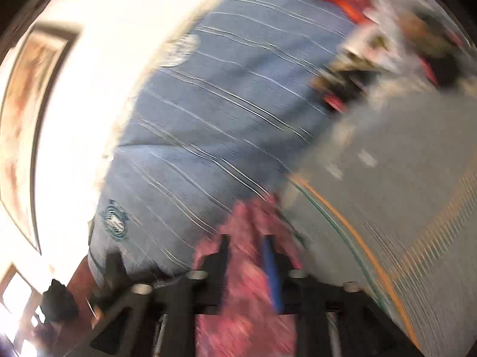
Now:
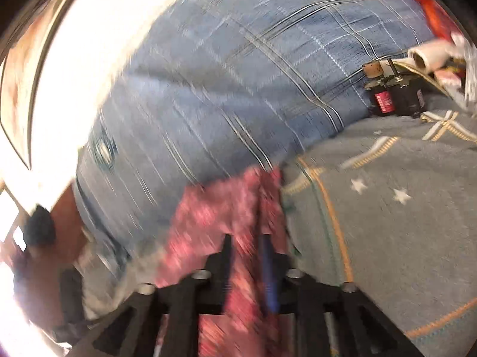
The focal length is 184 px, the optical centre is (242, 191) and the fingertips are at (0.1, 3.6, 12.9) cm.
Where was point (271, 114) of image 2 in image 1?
[255, 150]
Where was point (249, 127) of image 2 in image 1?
[240, 167]
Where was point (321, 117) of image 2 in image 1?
[294, 139]
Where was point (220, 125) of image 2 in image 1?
[216, 172]
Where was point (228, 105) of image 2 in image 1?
[219, 153]
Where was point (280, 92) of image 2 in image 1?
[256, 130]
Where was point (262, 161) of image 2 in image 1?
[257, 190]
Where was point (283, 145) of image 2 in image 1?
[272, 172]
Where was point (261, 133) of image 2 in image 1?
[251, 168]
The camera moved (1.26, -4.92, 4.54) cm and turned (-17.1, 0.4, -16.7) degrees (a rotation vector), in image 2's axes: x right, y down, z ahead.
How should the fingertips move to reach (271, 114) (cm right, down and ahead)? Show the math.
Match in image 1: (255, 150)
Lens distortion: too large to triangulate
Depth by eye ≈ 29.9 cm
Right of the camera ≈ 5.1 cm
Down from the camera ≈ -13.4 cm
Offset = (right, down, depth) − fingertips = (5.1, -13.4, 29.9) − (0.1, 3.6, 12.9) = (5.0, -17.0, 17.0) cm
Between the fingers? no
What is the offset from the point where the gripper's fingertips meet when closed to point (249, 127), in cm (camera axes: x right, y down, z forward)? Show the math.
Match in image 1: (240, 167)
Lens distortion: too large to triangulate
Depth by eye ≈ 32.2 cm
Right of the camera ≈ 1.3 cm
Down from the camera ≈ -11.6 cm
Offset = (right, down, depth) − fingertips = (1.3, -11.6, 32.2) − (0.1, 3.6, 12.9) = (1.2, -15.2, 19.3) cm
Between the fingers? no
